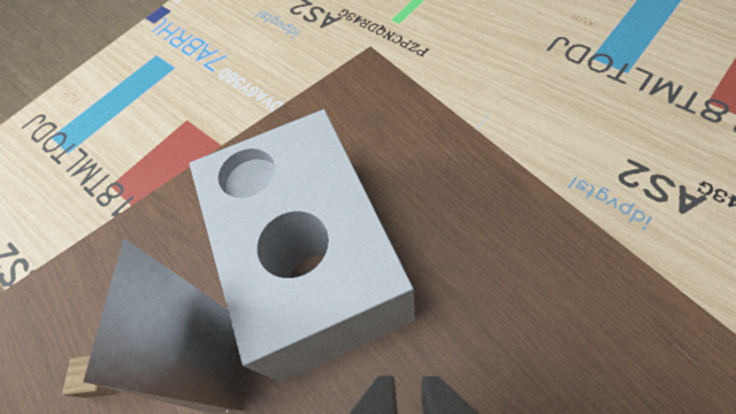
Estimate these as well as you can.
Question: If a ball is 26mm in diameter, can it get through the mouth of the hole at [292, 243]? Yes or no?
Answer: Yes

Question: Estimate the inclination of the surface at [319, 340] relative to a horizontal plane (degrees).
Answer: 90°

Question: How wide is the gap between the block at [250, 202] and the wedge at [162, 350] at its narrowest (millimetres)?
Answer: 7mm

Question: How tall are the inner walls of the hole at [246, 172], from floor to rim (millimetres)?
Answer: 13mm

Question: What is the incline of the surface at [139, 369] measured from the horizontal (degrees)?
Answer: 90°

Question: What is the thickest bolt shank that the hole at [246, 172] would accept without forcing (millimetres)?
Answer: 37mm

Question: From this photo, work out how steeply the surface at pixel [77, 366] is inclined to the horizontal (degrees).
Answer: 0°

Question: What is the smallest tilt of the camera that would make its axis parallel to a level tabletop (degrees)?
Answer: 61°

